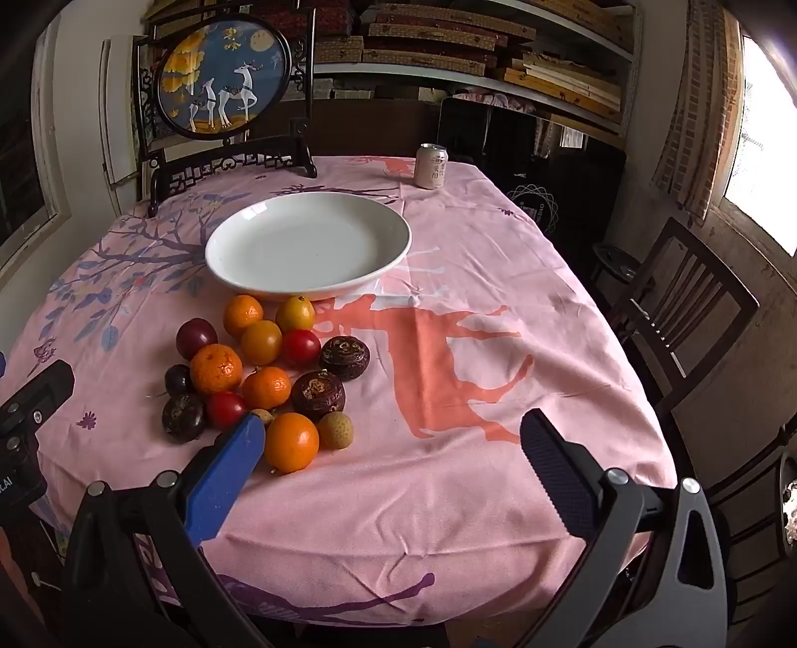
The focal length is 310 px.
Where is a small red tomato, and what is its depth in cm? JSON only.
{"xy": [300, 345], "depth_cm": 24.0}
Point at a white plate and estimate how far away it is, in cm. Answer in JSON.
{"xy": [314, 243], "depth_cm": 38.0}
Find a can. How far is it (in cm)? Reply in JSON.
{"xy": [430, 158], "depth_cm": 54.3}
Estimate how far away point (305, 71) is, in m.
0.483
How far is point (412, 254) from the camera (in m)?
0.388
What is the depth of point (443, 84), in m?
1.087
